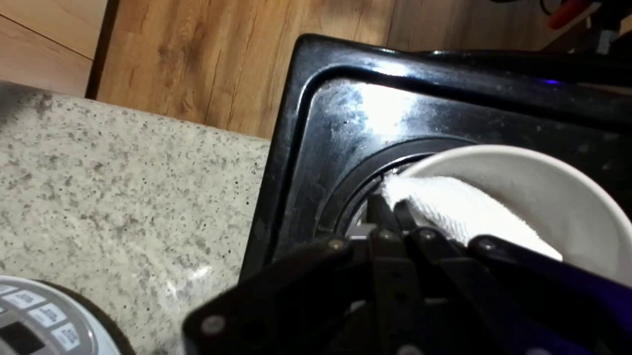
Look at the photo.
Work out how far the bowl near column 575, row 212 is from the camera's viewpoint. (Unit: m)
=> 0.190 m
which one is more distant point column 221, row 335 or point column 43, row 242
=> Point column 43, row 242
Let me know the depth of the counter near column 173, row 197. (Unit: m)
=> 0.333 m
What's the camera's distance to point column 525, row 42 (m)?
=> 1.195 m
